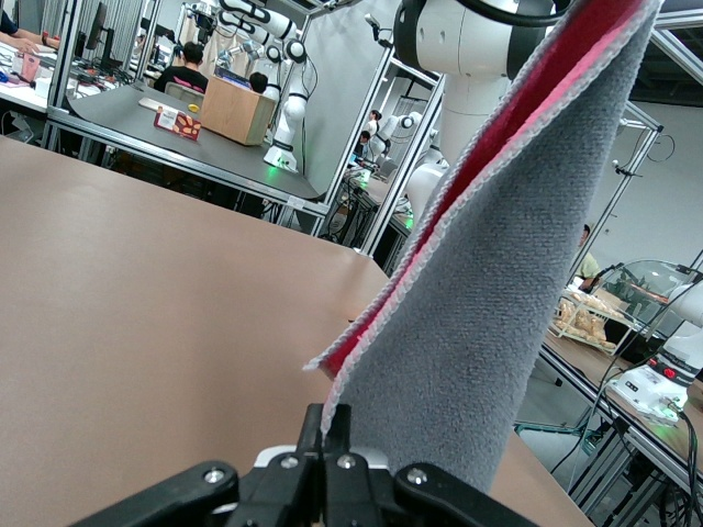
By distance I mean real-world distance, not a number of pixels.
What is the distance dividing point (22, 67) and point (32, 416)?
204.1 centimetres

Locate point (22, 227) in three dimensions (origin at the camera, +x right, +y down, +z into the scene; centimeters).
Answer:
(-59.9, -7.3, 76.0)

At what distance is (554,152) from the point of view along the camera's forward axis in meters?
0.145

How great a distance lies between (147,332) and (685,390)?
158.5 cm

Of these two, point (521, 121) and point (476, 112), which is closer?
point (521, 121)

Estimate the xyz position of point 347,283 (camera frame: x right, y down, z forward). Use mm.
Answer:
(-21, 45, 1224)

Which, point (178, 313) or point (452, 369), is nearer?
point (452, 369)

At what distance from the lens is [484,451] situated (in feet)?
0.541

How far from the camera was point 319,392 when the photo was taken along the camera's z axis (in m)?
0.678

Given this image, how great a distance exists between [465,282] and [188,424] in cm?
46.0

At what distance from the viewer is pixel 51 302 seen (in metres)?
0.603

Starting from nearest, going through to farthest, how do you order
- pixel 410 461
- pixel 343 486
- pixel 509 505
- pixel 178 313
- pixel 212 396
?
1. pixel 343 486
2. pixel 410 461
3. pixel 212 396
4. pixel 509 505
5. pixel 178 313

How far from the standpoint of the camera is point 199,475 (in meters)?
0.108

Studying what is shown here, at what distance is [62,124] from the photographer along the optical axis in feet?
5.668

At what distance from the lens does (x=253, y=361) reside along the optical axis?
0.681m

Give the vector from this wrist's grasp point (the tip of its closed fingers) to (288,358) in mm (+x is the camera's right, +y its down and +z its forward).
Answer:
(-104, 93, 569)

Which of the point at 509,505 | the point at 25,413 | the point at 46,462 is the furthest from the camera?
the point at 509,505

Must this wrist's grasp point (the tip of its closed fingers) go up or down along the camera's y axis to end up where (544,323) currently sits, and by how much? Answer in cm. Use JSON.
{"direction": "up", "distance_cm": 4.2}

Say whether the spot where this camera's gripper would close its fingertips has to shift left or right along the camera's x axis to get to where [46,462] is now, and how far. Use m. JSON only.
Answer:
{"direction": "left", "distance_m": 0.278}

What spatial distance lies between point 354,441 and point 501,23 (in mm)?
579

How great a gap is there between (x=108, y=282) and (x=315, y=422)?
696mm

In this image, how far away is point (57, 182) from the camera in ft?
3.316

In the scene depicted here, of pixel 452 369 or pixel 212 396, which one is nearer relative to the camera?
pixel 452 369

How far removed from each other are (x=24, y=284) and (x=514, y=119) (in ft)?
2.349

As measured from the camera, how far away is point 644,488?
57.95 inches

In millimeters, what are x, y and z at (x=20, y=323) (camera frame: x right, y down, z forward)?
(-430, 71, 542)

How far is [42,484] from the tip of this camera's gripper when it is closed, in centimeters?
36.6
